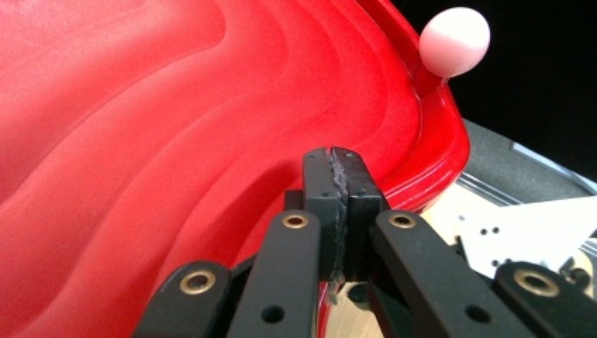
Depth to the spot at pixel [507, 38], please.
71.4 cm
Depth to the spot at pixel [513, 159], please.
141.3 cm
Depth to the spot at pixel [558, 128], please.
79.9 cm
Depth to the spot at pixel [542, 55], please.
70.2 cm
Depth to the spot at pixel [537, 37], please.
67.9 cm
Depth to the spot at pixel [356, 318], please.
39.0 cm
